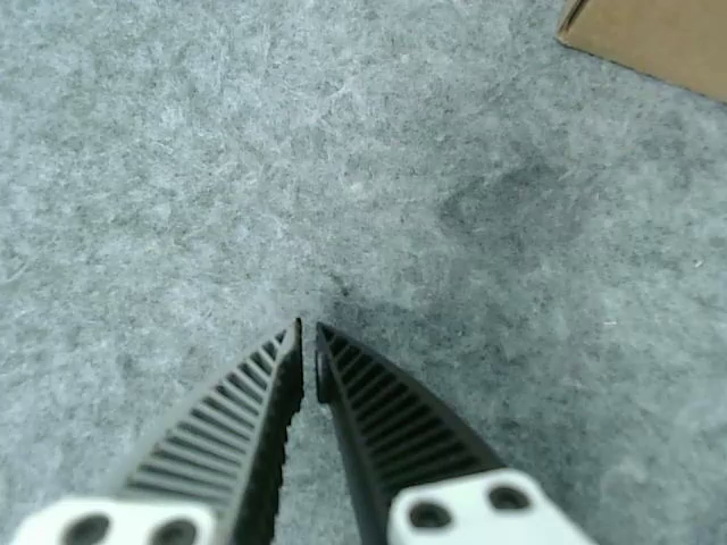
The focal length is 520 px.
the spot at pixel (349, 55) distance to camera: 16 centimetres
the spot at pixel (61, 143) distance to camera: 16 centimetres
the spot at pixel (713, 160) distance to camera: 16 centimetres
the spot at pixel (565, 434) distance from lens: 16 centimetres
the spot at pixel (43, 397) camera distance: 16 centimetres
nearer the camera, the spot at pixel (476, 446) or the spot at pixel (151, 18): the spot at pixel (476, 446)
